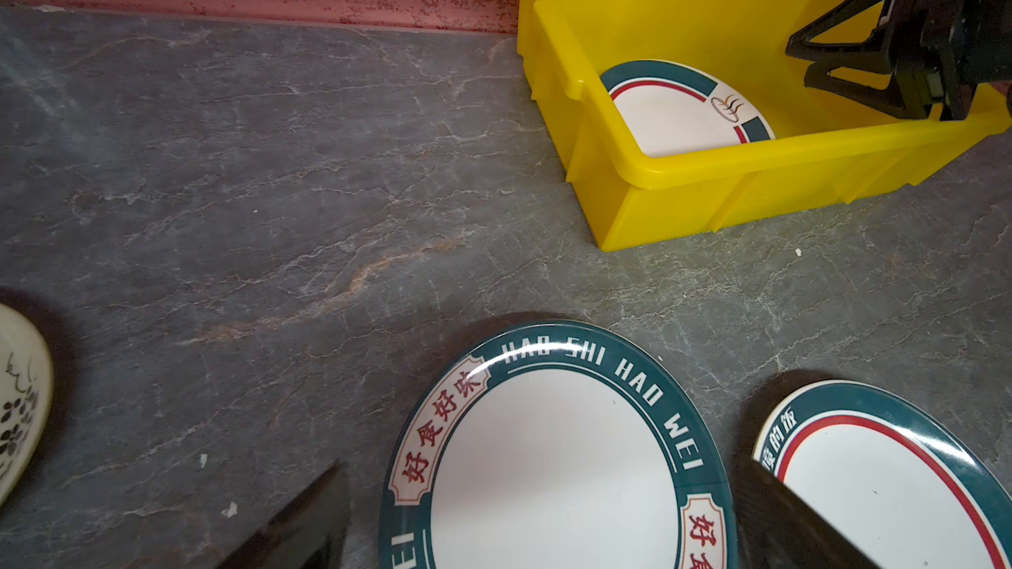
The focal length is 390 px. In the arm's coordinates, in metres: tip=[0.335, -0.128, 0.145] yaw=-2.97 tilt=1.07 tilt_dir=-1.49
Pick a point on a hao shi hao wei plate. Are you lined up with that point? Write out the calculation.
Hao shi hao wei plate: at (551, 488)
Spot straight below the gripper: (503, 513)
Gap right in the image ≈ 0.025 m
Gap up in the image ≈ 0.011 m
Image right, in the arm's axes = (cos(yaw), sin(yaw)) = (cos(-2.97), sin(-2.97)) = (-0.985, -0.171)
Image up, in the arm's axes = (-sin(yaw), cos(yaw)) = (0.171, -0.985)
Move = gap right × image right + gap up × image up = 0.025 × (-0.985, -0.171) + 0.011 × (0.171, -0.985) = (-0.023, -0.015) m
Target = tip + move = (0.335, -0.128) + (-0.023, -0.015) = (0.312, -0.143) m
Distance to move = √((-0.023)² + (-0.015)²) = 0.027 m
Lined up (within 0.02 m)? 0.027 ≥ 0.02, so no
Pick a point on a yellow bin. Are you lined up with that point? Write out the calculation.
Yellow bin: at (684, 200)
Spot straight below the gripper: (503, 513)
Gap right in the image ≈ 0.106 m
Gap up in the image ≈ 0.165 m
Image right, in the arm's axes = (cos(yaw), sin(yaw)) = (cos(-2.97), sin(-2.97)) = (-0.985, -0.171)
Image up, in the arm's axes = (-sin(yaw), cos(yaw)) = (0.171, -0.985)
Move = gap right × image right + gap up × image up = 0.106 × (-0.985, -0.171) + 0.165 × (0.171, -0.985) = (-0.076, -0.181) m
Target = tip + move = (0.335, -0.128) + (-0.076, -0.181) = (0.259, -0.309) m
Distance to move = √((-0.076)² + (-0.181)²) = 0.196 m
Lined up (within 0.02 m)? 0.196 ≥ 0.02, so no
